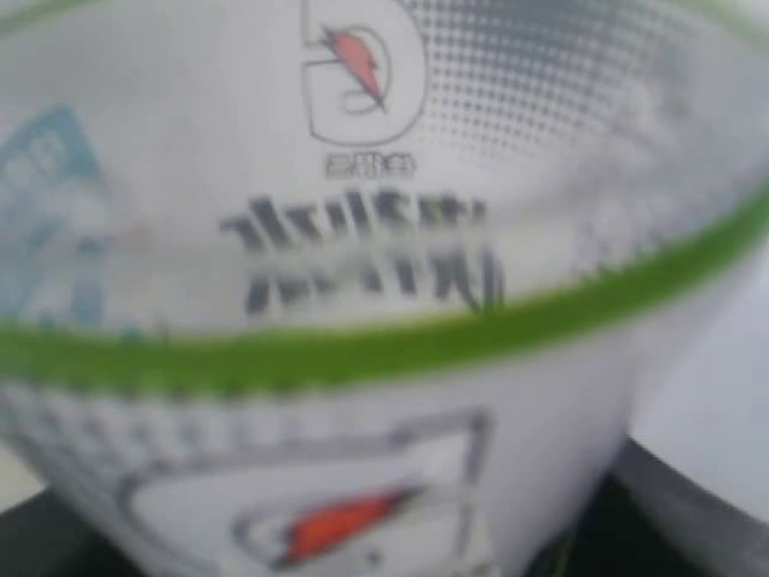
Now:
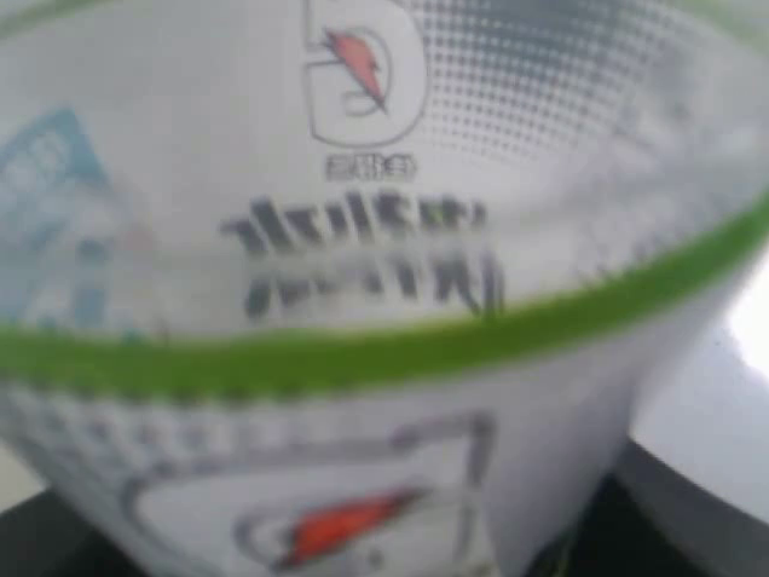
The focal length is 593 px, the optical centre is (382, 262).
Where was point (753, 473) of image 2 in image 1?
[708, 361]
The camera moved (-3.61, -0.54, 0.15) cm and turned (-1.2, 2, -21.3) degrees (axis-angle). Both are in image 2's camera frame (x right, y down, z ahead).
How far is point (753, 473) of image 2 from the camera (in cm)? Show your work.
In image 1: (708, 361)
Lens distortion: small
Without the rotation = (708, 361) rotated by (1.2, -2, 21.3) degrees = (626, 452)
Shift in x = 626 - 753 = -127 px
Pixels from centre = 626 - 382 = 244 px
Depth = (focal length * move right - pixels from centre * move ahead) / shift = (593 * (-3.61) - 244 * 0.15) / (-127) = (-2140.73 - 36.6) / (-127) = -2177.33 / (-127) = 17.1 cm
